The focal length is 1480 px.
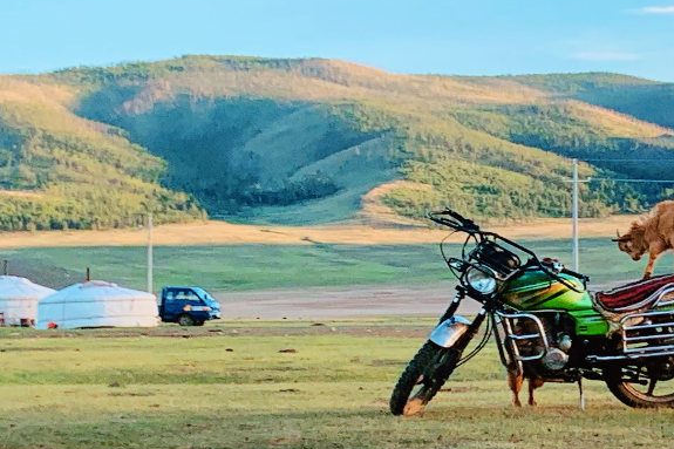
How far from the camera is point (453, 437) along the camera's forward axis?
10765 millimetres

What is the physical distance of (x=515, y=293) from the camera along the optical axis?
1264 centimetres

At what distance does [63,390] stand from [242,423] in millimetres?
6353

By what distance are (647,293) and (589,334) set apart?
0.64 metres

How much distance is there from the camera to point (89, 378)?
2184cm

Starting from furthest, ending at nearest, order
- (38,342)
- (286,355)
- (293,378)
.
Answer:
1. (38,342)
2. (286,355)
3. (293,378)

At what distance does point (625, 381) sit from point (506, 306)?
50.2 inches

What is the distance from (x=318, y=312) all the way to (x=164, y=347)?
112 ft

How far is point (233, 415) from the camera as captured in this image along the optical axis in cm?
1335

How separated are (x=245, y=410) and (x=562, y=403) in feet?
9.73

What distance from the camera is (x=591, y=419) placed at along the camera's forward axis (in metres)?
12.0

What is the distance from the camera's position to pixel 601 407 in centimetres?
1317

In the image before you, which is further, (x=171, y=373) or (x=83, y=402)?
(x=171, y=373)

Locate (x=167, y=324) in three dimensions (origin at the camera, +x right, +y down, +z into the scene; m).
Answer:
(-6.51, 3.82, 56.47)

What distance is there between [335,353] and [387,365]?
15.2ft

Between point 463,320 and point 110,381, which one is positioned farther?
point 110,381

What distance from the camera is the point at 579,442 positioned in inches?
406

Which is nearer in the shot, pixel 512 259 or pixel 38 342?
pixel 512 259

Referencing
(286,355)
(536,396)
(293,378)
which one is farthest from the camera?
(286,355)

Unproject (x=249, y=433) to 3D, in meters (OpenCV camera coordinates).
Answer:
(-0.69, 1.64, 11.60)

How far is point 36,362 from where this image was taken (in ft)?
85.6

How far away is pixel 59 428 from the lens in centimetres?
1222

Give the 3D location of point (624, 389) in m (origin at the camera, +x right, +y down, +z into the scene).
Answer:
(2.50, 1.44, 12.91)
